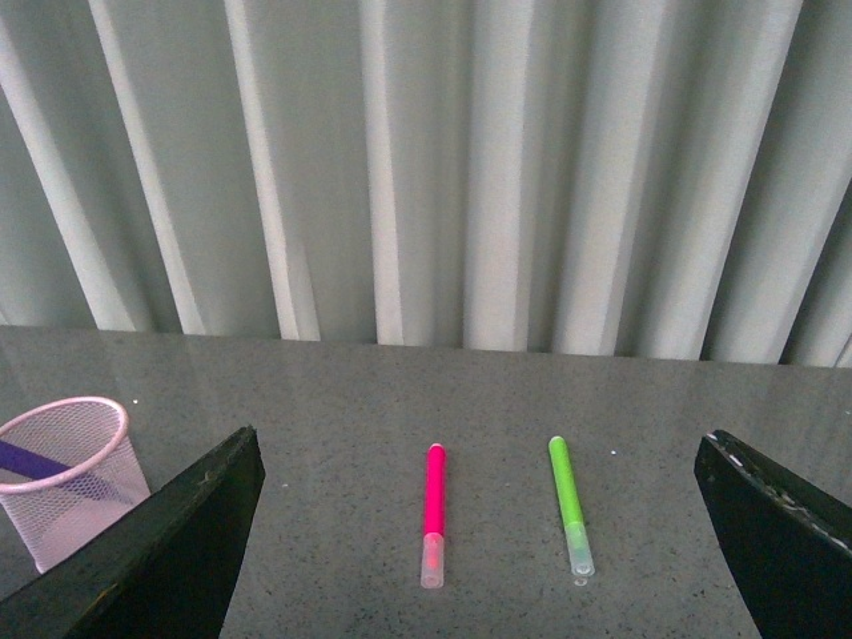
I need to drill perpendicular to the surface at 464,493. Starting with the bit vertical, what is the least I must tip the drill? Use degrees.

0

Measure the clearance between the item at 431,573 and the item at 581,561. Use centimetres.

9.1

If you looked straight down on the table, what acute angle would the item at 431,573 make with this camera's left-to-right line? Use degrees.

87

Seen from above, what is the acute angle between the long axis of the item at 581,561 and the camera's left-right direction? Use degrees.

88

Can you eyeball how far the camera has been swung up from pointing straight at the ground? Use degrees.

62

